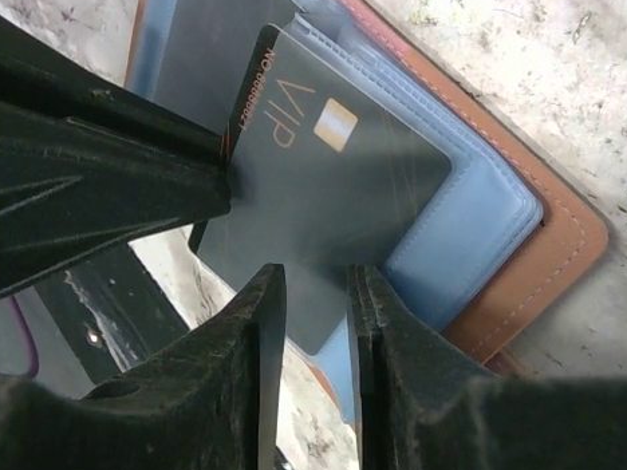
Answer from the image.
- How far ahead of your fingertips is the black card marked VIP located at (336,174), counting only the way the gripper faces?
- 1.5 cm
